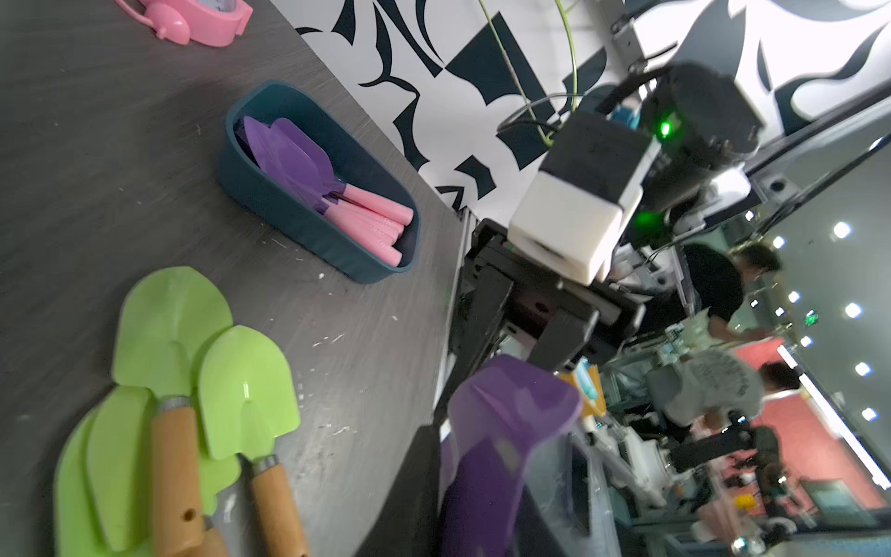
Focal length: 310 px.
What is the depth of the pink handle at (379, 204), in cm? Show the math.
Real size: about 9.9 cm
Edges: (345, 189), (412, 219)
Size in pixels = sqrt((412 - 345)^2 + (219 - 189)^2) = 73 px
Distance = focal length * real size / size in pixels = 310 * 9.9 / 73 = 42.0 cm
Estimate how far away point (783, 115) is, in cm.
60.2
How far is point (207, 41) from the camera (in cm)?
37.7
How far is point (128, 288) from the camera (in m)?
0.23
